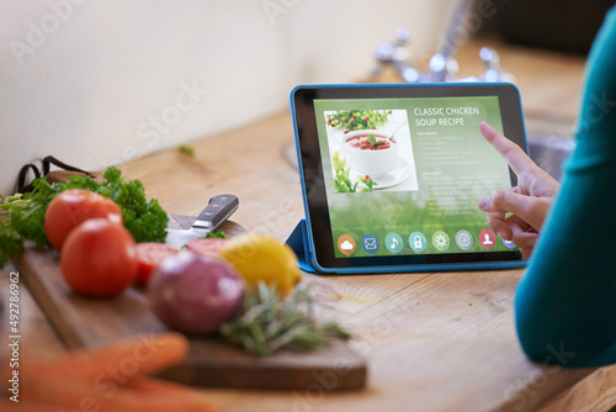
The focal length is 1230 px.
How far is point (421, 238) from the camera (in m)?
1.266
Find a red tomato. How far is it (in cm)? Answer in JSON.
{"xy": [99, 258], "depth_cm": 105.2}
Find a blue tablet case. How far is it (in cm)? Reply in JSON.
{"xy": [306, 239], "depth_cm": 125.8}
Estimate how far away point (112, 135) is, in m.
1.489
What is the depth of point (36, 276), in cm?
111.7
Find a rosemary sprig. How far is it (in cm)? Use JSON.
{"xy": [280, 323], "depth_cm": 103.1}
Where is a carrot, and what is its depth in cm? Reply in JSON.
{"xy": [128, 357], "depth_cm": 96.8}
